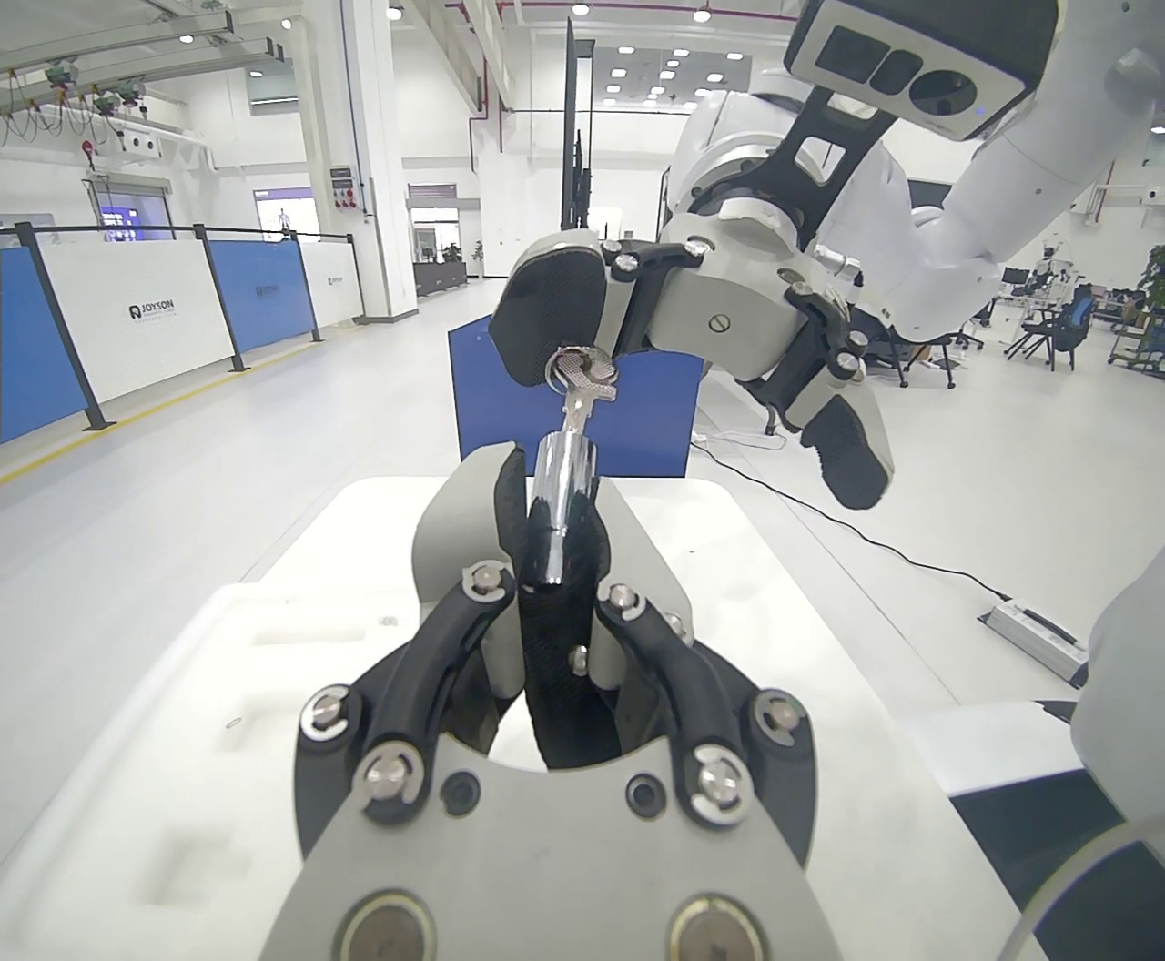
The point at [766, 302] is 299 mm above the table.
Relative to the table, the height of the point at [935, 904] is 0 mm.
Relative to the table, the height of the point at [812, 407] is 262 mm.
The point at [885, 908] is 0 mm above the table.
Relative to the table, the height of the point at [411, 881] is 248 mm.
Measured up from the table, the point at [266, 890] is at 36 mm.
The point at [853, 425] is 259 mm above the table.
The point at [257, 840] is 33 mm above the table.
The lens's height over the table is 309 mm.
